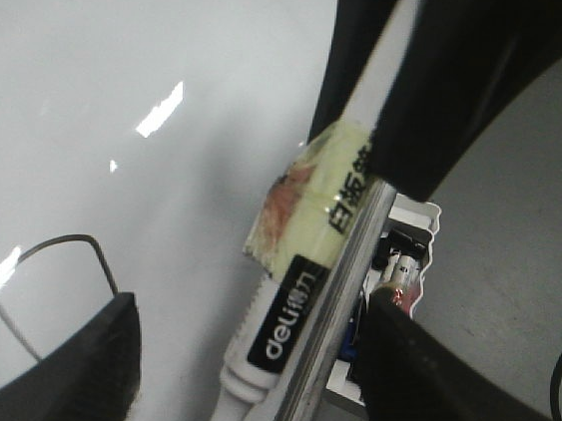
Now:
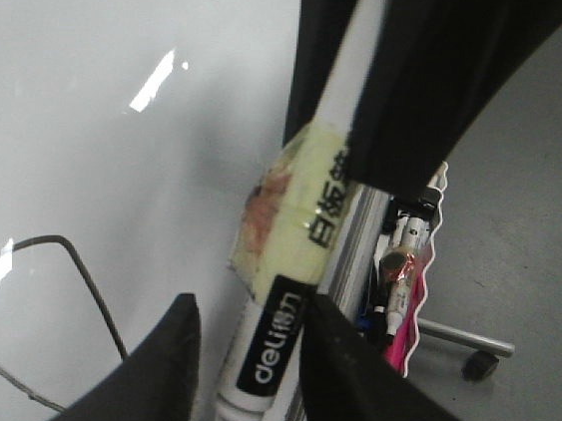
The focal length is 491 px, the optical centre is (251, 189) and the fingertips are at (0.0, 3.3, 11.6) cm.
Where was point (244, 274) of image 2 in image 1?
[261, 256]
